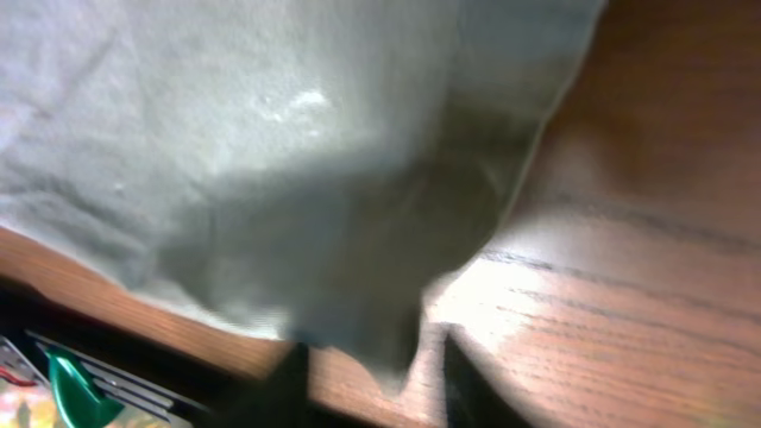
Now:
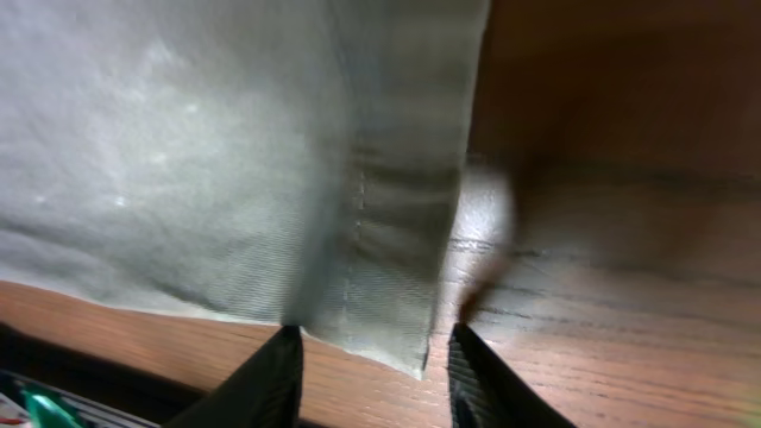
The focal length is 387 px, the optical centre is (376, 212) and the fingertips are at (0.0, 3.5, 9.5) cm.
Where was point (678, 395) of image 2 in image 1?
[647, 392]
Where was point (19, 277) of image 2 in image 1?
[73, 252]
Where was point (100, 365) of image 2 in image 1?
[124, 336]
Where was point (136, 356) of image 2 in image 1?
[164, 330]
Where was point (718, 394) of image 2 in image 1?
[679, 392]
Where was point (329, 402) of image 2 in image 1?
[345, 385]
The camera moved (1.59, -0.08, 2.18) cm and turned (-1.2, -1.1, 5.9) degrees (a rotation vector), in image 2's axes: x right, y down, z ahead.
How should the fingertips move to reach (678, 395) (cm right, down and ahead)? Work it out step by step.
Same point in image 1: (647, 392)
Lens distortion: small
Without the rotation = (647, 392) rotated by (1.2, 1.1, -5.9) degrees = (673, 355)
Disparity in y = 355 − 395 = -40 px
Pixels from centre = 355 − 212 = 143 px
Depth = (focal length × move down − pixels from centre × move ahead) / disparity = (387 × (-0.08) − 143 × 2.18) / (-40) = (-30.96 − 311.74) / (-40) = -342.7 / (-40) = 8.6 cm
Right of the camera = (x − centre x) × depth / focal length = (678 − 376) × 8.6 / 387 = 6.7 cm
Down from the camera = (y − centre y) × depth / focal length = (395 − 212) × 8.6 / 387 = 4.1 cm
Offset = (right, down, depth) − fingertips = (6.7, 4.1, 8.6) − (0.0, 3.5, 9.5) = (6.7, 0.6, -0.9) cm
Would the fingertips close on that exact spot? no
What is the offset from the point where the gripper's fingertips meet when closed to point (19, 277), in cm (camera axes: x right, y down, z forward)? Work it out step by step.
Same point in image 1: (73, 252)
Lens distortion: small
Without the rotation = (73, 252) rotated by (1.2, 1.1, -5.9) degrees = (91, 273)
Disparity in x = 91 − 19 = 72 px
Pixels from centre = 91 − 376 = -285 px
Depth = (focal length × move right − pixels from centre × move ahead) / disparity = (387 × 1.59 − (-285) × 2.18) / 72 = (615.33 − (-621.3)) / 72 = 1236.63 / 72 = 17.2 cm
Right of the camera ≈ -16.1 cm
Down from the camera ≈ 2.9 cm
Offset = (right, down, depth) − fingertips = (-16.1, 2.9, 17.2) − (0.0, 3.5, 9.5) = (-16.1, -0.6, 7.7) cm
Would the fingertips close on that exact spot? no
